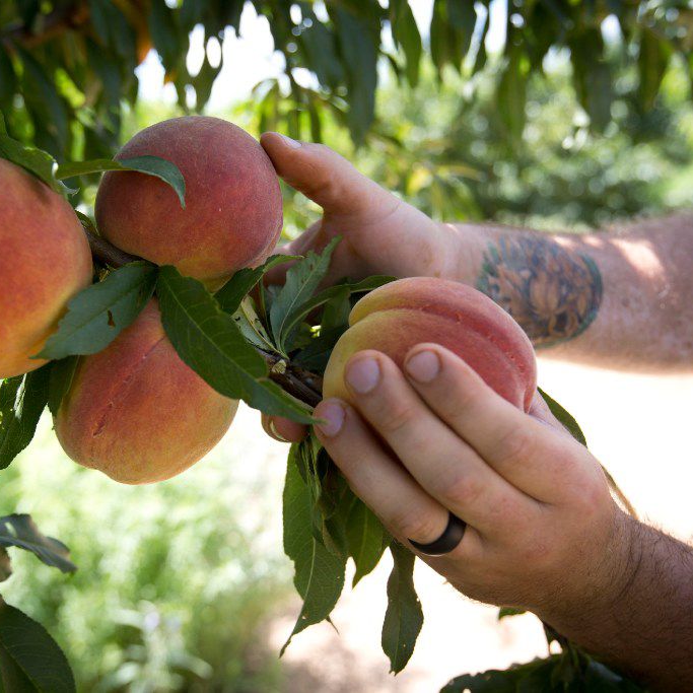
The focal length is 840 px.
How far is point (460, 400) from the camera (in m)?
0.322
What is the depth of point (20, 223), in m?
0.288
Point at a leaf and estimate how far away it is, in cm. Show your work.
Location: (308, 554)
Edges: (293, 445), (319, 622)
Size in pixels = sqrt((319 - 293)**2 + (622 - 445)**2) = 179 px
Real size ~ 7.8 cm
Distance = focal length * real size / size in pixels = 840 * 7.8 / 179 = 36.6 cm
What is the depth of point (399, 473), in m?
0.347
